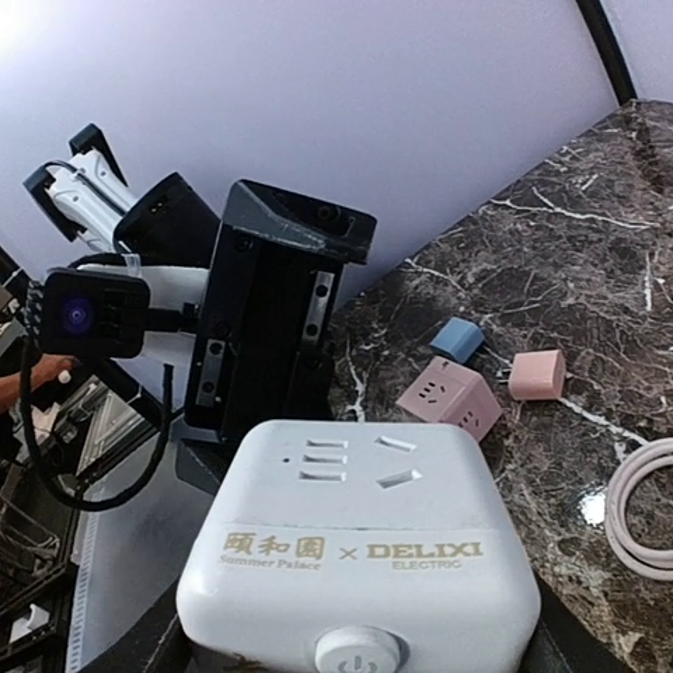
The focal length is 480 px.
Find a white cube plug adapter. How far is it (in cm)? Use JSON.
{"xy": [359, 547], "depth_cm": 7.0}
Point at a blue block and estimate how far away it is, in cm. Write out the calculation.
Position in the image: (459, 340)
Edge pixels: (443, 328), (472, 353)
Size in pixels = √((472 − 443)² + (353 − 328)²) = 38 px
True size ≈ 4.0 cm
Distance from the camera = focal length × true size ÷ size in pixels = 480 × 4.0 ÷ 38 = 50.5 cm
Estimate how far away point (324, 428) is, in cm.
10.6
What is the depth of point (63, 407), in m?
1.078
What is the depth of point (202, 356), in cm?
21.6
